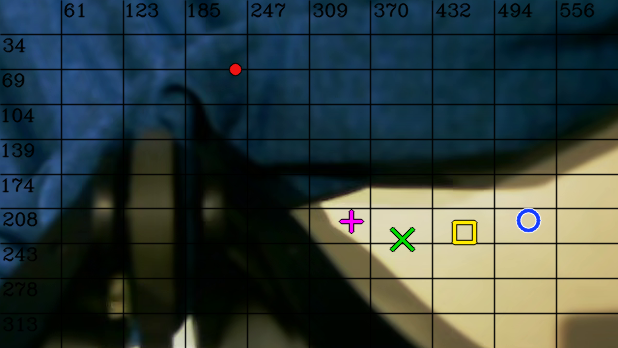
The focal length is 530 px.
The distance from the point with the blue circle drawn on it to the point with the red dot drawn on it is 0.065 m.
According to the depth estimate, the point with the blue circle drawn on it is 0.114 m from the camera.
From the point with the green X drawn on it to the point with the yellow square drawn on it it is 0.012 m.
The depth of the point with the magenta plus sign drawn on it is 0.119 m.
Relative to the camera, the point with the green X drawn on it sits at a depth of 0.120 m.
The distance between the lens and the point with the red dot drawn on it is 0.108 m.
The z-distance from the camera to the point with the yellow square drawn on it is 0.117 m.
